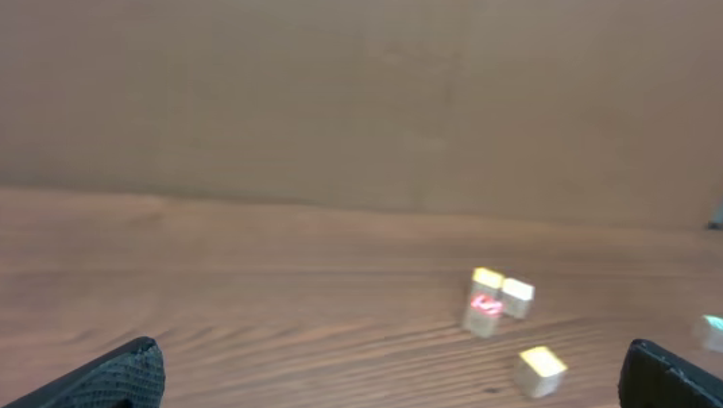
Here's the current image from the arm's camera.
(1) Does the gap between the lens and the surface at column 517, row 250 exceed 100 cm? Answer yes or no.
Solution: no
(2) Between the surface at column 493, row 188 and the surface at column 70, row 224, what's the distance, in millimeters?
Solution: 582 mm
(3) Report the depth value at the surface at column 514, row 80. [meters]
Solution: 0.636 m
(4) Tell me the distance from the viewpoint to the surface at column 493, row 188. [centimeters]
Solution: 71.2 cm
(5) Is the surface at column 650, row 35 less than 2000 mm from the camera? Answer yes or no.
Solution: yes
